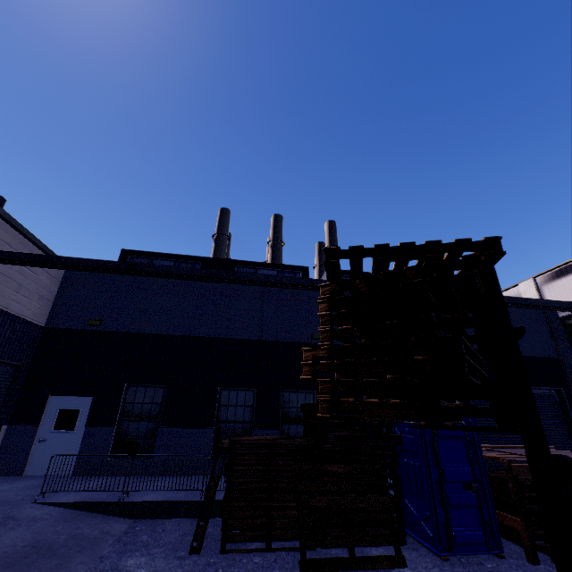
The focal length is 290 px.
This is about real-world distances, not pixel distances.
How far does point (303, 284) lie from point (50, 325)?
10.9m

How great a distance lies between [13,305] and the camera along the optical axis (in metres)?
9.75

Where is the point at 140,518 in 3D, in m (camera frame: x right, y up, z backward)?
(-3.65, -5.85, -7.19)

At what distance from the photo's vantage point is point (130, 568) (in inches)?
197

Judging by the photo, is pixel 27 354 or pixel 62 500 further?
pixel 27 354

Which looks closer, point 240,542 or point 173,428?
point 240,542

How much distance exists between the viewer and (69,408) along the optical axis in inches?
411

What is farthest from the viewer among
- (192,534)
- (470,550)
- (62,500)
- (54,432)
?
(54,432)

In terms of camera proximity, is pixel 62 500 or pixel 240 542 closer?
pixel 240 542

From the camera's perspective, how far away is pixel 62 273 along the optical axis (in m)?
12.1

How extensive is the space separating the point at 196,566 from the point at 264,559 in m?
1.26

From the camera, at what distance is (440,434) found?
257 inches

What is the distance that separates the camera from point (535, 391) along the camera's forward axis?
45.2 ft

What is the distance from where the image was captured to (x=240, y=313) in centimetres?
1275

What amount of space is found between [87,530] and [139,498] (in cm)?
143

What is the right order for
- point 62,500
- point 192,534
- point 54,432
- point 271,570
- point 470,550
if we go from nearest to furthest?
point 271,570 < point 470,550 < point 192,534 < point 62,500 < point 54,432

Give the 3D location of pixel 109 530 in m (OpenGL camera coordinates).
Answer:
(-3.95, -5.48, -6.41)

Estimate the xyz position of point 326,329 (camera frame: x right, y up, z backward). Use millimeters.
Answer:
(539, -575, -3791)

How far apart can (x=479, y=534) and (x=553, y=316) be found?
14.1 m

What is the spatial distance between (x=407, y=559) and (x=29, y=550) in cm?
703

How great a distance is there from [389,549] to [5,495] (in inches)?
377

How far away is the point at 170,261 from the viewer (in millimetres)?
16562

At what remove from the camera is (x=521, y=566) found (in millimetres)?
5453
